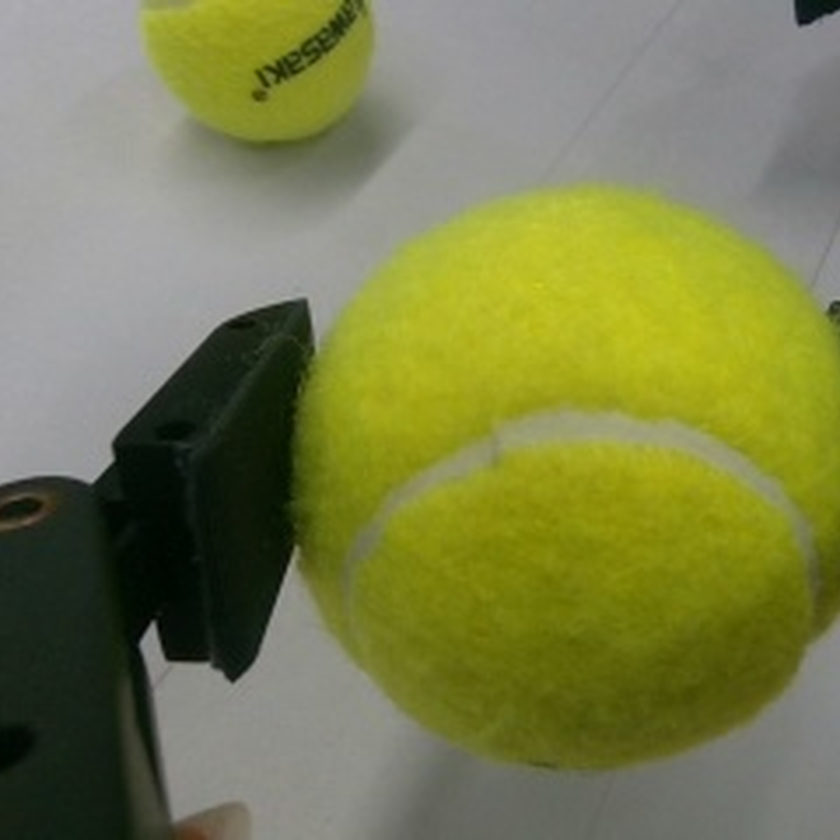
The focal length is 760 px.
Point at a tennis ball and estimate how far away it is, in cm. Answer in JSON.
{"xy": [582, 505], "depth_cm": 7.2}
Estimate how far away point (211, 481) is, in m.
0.08
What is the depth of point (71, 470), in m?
0.18
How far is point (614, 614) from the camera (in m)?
0.07
